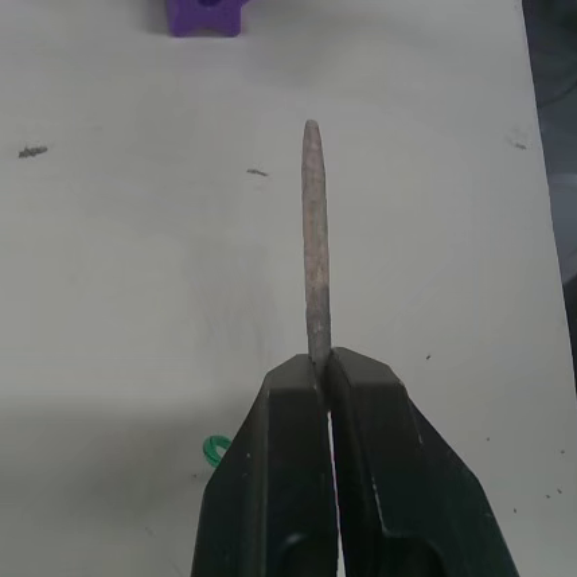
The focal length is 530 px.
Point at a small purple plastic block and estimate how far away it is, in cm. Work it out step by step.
Pixel: (195, 19)
Opposite edges: (168, 18), (240, 18)
Span in the image = 240 - 168 = 72 px
Actual span: about 2.2 cm
Depth = focal length * actual span / span in the image = 530 * 2.2 / 72 = 16.2 cm
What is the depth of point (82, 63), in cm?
16.0
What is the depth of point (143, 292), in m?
0.142
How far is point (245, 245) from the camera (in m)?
0.152
